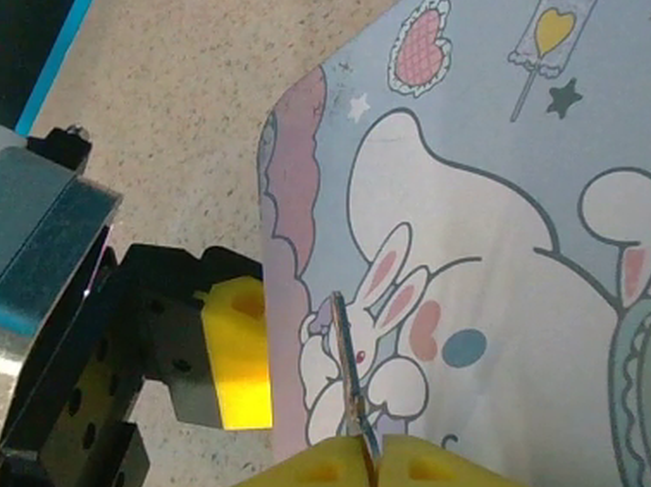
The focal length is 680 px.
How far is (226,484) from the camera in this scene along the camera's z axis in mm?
256

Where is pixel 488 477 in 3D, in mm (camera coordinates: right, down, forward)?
(19, 27, 78)

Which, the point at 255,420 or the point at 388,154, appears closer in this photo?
the point at 388,154

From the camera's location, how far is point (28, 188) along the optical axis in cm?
12.3

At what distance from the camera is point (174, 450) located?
11.30 inches

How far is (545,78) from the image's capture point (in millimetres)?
105

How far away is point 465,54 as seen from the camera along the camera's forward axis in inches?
4.81

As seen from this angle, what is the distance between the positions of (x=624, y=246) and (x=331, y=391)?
6.6 cm

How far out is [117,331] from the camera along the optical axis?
0.602 feet

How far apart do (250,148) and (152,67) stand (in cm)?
14.2

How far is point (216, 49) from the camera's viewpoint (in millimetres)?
351

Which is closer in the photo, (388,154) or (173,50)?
(388,154)

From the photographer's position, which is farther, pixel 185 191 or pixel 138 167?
pixel 138 167

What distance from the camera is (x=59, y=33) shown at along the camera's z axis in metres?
0.608

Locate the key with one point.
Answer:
(355, 381)

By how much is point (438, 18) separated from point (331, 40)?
0.152 m

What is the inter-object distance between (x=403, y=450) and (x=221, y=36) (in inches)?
11.92

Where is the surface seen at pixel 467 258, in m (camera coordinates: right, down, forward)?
(0.023, 0.003, 0.110)
